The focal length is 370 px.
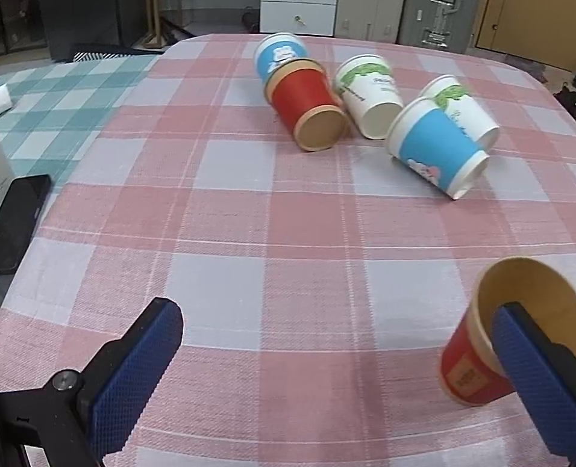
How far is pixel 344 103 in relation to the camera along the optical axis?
1.302 ft

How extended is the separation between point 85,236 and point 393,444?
0.941ft

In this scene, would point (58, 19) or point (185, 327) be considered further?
point (58, 19)

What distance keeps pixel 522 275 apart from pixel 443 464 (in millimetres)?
126

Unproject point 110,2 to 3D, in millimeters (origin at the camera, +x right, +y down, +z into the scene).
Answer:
(-914, -1079, 1396)

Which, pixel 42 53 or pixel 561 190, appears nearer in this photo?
pixel 561 190

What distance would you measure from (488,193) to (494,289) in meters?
0.190

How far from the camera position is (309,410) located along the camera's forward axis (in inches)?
8.20

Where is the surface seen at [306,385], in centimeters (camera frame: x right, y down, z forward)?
(1.0, 9.6, 22.0)

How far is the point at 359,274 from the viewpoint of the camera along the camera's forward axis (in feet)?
0.902

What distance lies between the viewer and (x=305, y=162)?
0.360 m

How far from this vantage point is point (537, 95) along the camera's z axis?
50.8cm

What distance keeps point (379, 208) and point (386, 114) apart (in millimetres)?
111

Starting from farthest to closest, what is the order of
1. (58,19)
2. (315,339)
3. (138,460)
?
(58,19) → (315,339) → (138,460)

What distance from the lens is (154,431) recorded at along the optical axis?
195 millimetres

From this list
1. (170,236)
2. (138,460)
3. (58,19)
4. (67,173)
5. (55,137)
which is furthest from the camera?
(58,19)

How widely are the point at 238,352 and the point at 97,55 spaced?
1.913 metres

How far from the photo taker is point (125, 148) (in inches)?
14.64

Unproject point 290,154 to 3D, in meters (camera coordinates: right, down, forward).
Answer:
(0.002, -0.080, 0.369)

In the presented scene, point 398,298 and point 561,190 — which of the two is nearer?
point 398,298

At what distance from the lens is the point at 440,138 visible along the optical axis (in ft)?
0.993

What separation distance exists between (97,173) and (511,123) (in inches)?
20.83

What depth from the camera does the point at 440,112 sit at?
1.027 feet
